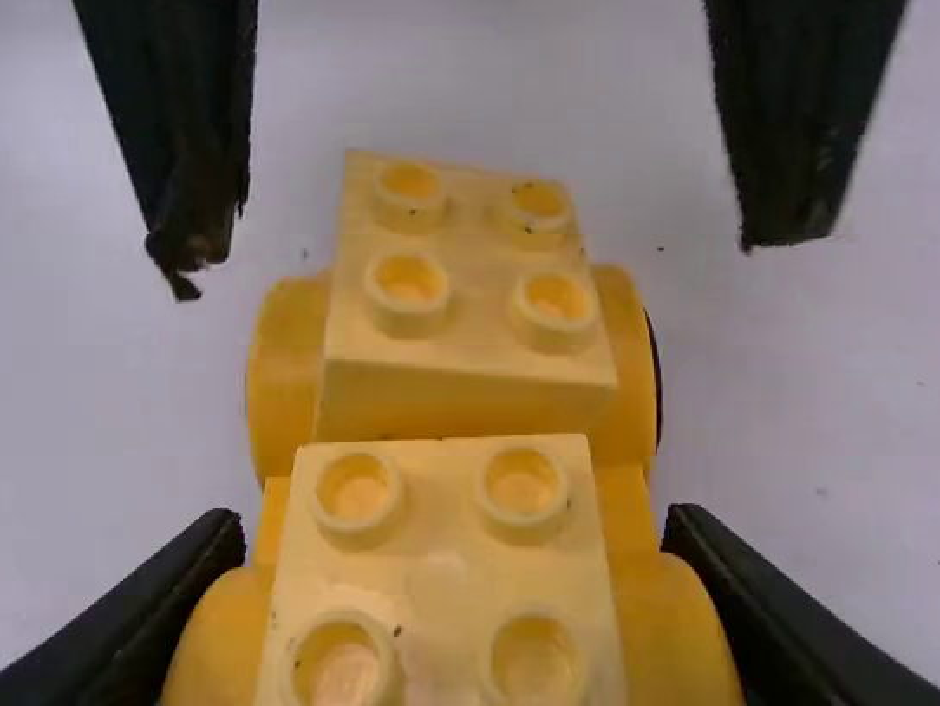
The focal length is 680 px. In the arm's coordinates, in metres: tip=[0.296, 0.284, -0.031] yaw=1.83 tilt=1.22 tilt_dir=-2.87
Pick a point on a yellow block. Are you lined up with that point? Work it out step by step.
Yellow block: pixel (443, 576)
Where the gripper would land if it went straight down: (463, 547)
Offset right in the image ~ -0.001 m
Offset up in the image ~ -0.015 m
Image right, in the arm's axes = (cos(yaw), sin(yaw)) = (cos(1.83), sin(1.83)) = (-0.256, 0.967)
Image up, in the arm's axes = (-sin(yaw), cos(yaw)) = (-0.967, -0.256)
Move = offset right * image right + offset up * image up = -0.001 * (-0.256, 0.967) + (-0.015) * (-0.967, -0.256) = (0.015, 0.003) m
Goal = tip + move = (0.296, 0.284) + (0.015, 0.003) = (0.311, 0.287) m
Length of the move = sqrt(0.015**2 + 0.003**2) = 0.015 m
Lined up (within 0.02 m)? 0.015 < 0.02, so yes
